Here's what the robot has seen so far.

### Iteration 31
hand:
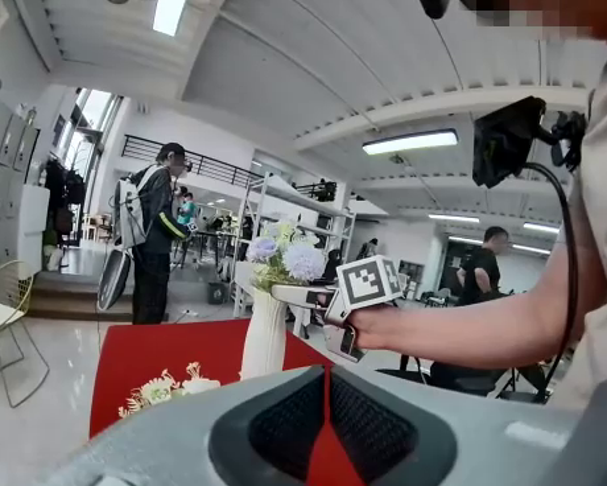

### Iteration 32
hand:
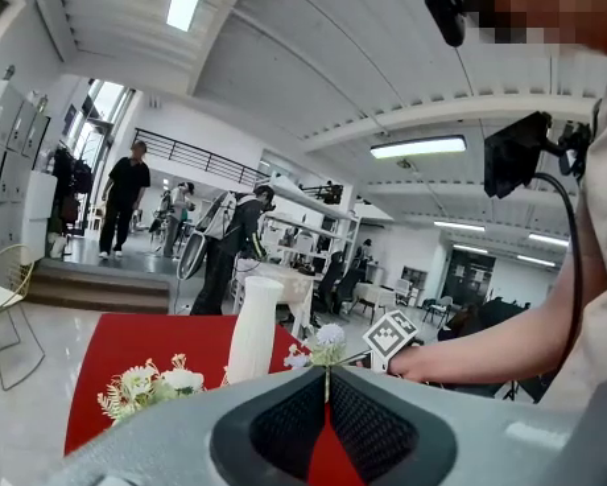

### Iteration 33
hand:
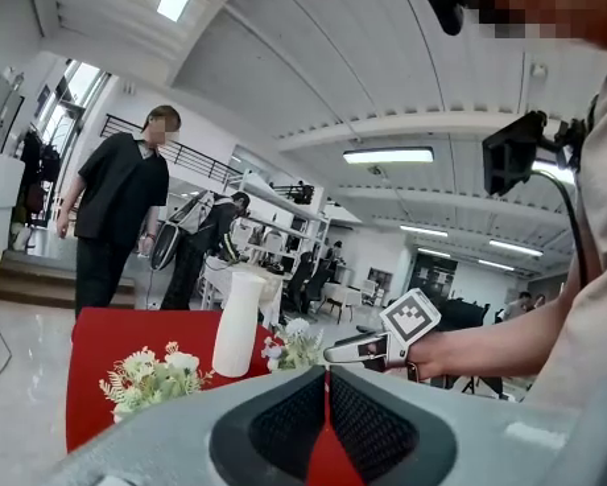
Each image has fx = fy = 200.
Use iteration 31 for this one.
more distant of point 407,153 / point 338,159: Point 338,159.
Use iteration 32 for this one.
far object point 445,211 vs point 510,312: Point 445,211.
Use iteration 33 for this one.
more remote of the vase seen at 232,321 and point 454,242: Point 454,242.
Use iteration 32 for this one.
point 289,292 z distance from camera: 2.07 m.
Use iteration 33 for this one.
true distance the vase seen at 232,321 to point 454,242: 5.61 m.
